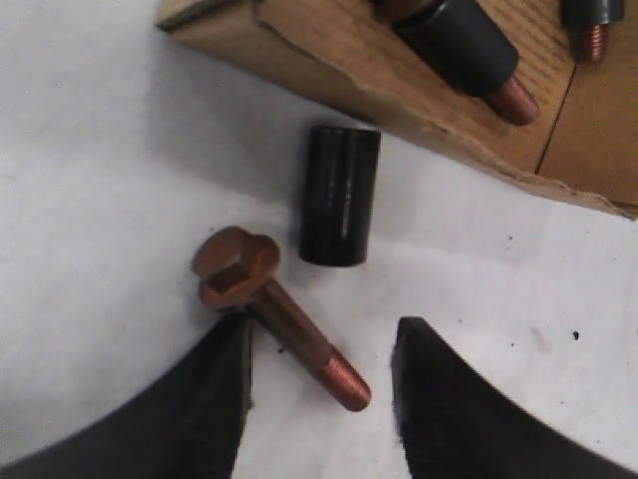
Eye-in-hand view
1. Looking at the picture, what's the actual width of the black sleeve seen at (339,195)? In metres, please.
0.018
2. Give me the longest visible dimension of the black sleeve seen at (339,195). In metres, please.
0.033
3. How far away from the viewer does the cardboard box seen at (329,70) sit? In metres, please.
0.083
